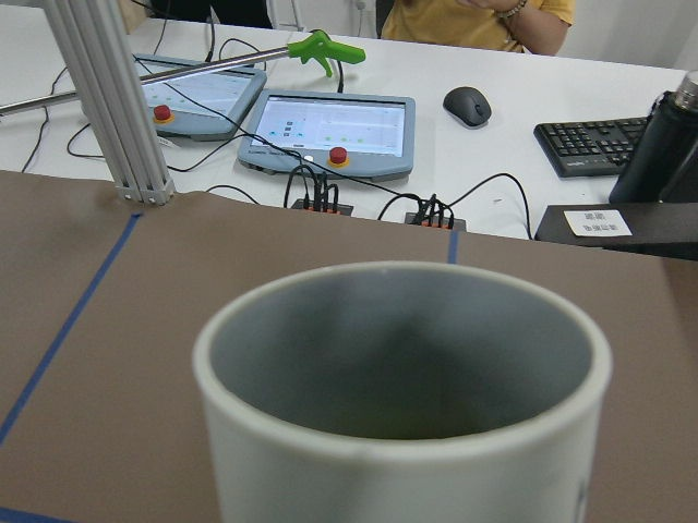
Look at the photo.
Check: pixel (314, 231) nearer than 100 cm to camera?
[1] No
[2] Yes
[2]
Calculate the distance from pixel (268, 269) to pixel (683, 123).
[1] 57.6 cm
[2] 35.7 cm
[1]
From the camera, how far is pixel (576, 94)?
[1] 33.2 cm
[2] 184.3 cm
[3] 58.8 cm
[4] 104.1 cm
[4]
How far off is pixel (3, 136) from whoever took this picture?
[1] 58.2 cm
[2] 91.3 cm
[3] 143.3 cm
[2]
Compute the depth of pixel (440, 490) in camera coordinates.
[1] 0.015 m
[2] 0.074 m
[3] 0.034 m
[2]
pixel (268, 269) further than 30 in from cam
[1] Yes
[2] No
[2]
